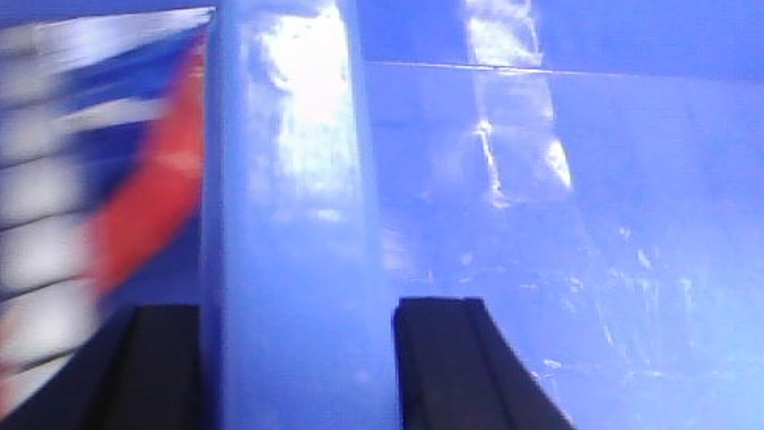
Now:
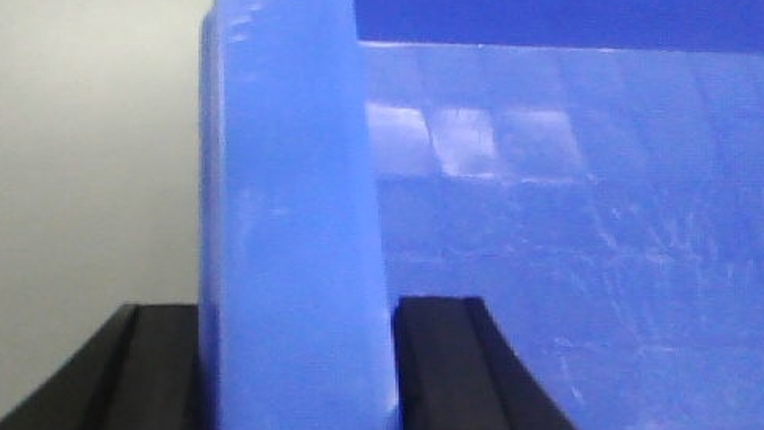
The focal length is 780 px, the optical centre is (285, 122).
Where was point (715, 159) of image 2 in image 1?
[699, 188]
